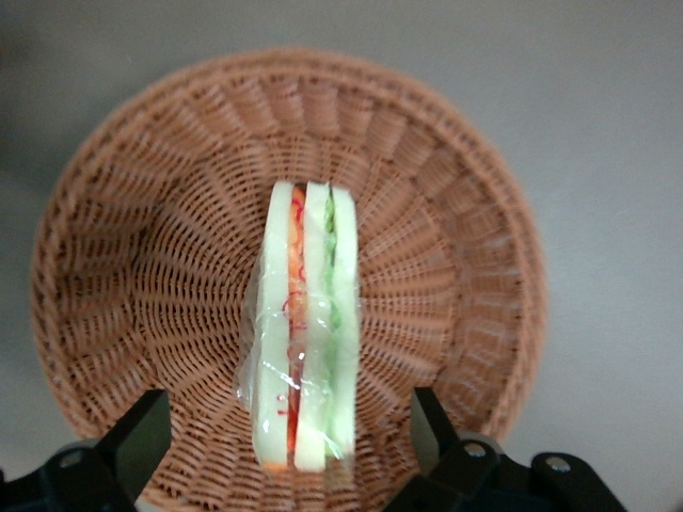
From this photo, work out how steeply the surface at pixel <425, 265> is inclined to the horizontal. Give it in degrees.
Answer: 2 degrees
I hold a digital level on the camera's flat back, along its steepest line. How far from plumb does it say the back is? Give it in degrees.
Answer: 81 degrees
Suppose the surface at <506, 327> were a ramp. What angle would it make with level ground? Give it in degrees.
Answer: 58 degrees
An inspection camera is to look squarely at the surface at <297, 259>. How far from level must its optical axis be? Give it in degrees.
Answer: 59 degrees
